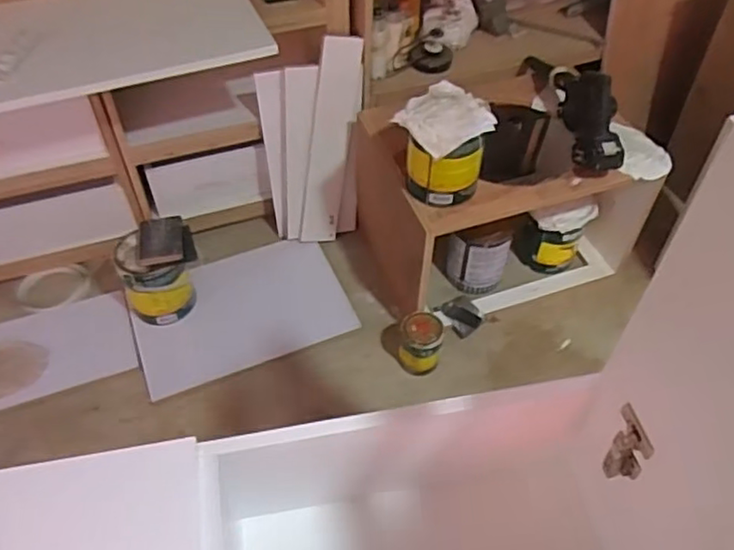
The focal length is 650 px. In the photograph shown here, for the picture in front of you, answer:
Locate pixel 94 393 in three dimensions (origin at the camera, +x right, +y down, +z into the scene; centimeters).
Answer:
(-66.3, 28.8, 159.2)

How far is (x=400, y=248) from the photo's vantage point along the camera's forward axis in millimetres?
1709

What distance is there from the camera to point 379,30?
170.3cm

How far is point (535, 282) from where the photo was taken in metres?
2.000

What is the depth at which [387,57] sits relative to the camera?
5.759 feet

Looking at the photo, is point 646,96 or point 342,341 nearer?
point 342,341

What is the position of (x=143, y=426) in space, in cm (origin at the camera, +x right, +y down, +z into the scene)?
(-54.9, 37.3, 160.7)

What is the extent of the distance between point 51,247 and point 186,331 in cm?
52.3

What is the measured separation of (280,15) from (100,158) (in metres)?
0.589

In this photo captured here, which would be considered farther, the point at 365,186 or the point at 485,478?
the point at 365,186

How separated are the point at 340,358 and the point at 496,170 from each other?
2.767ft

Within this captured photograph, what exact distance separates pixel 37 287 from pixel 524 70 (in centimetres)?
154.2

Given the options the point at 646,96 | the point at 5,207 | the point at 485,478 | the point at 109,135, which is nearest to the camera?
the point at 485,478

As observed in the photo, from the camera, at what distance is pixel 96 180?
1738 mm

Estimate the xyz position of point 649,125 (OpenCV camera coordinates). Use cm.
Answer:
(92.2, -49.0, 213.2)

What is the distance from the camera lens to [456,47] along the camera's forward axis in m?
1.920

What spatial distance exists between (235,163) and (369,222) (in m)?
0.428

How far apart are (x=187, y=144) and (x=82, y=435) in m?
0.802

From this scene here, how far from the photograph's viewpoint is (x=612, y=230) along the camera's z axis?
1842 millimetres

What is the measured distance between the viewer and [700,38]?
76.75 inches

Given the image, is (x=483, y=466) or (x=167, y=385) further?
(x=167, y=385)

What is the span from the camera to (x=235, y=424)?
1633 mm

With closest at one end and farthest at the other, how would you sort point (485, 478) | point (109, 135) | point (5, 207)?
1. point (485, 478)
2. point (109, 135)
3. point (5, 207)
